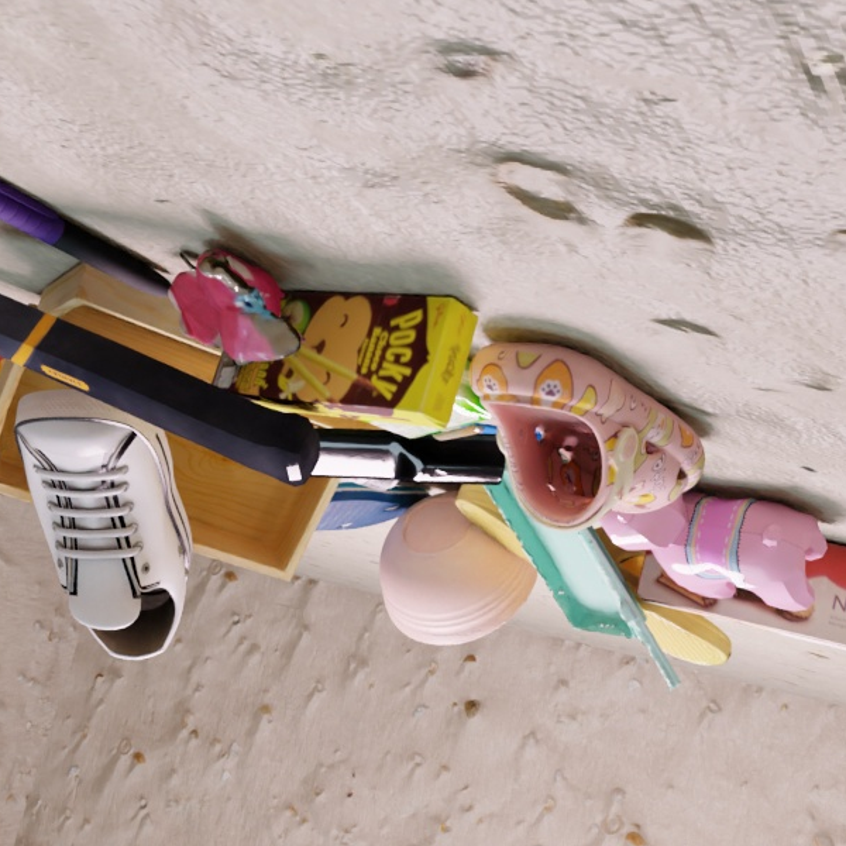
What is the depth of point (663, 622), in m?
1.042
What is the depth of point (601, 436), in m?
0.668
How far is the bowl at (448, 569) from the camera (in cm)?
115.8
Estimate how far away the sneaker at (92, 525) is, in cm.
83.5
